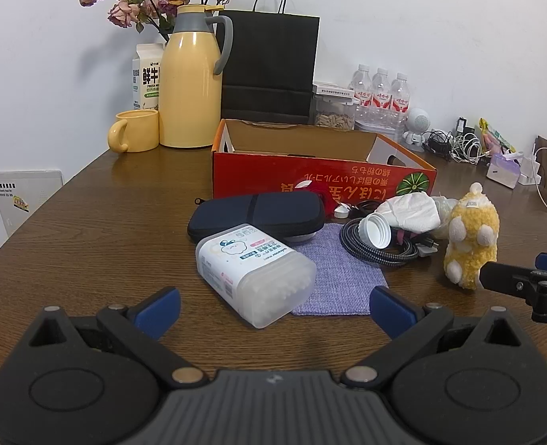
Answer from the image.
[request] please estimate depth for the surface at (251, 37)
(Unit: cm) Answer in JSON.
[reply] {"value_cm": 63.4}
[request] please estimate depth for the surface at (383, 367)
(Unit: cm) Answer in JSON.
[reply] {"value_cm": 6.3}
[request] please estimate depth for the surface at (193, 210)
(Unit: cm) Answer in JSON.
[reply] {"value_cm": 37.7}
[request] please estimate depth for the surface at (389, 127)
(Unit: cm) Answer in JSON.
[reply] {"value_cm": 76.1}
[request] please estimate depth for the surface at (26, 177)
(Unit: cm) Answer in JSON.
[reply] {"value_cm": 83.8}
